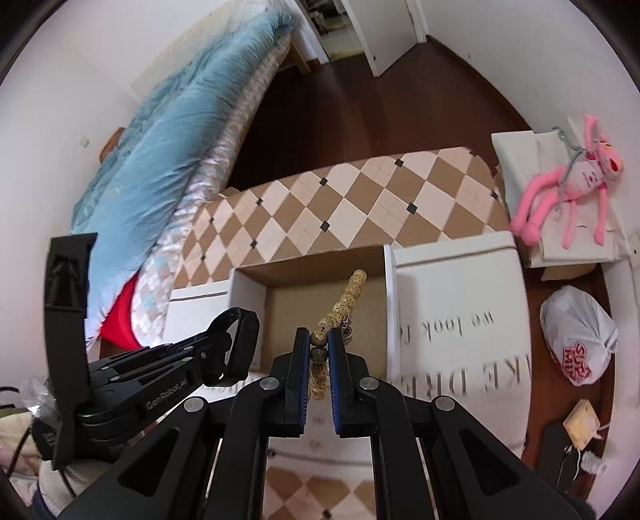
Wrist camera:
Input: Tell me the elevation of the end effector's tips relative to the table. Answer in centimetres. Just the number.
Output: 14.5
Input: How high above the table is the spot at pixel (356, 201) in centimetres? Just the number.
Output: 0.0
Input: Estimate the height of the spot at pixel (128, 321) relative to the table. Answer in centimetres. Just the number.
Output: 4.7
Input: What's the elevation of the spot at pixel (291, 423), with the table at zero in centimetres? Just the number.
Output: 20.3
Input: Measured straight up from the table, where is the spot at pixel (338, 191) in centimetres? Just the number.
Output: 0.0
